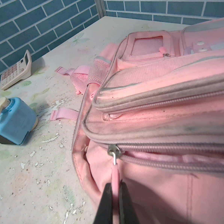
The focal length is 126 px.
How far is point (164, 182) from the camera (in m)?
0.092
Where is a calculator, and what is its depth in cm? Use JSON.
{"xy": [17, 70], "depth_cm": 46.4}
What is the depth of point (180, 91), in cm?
9.9
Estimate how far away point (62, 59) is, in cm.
48.4
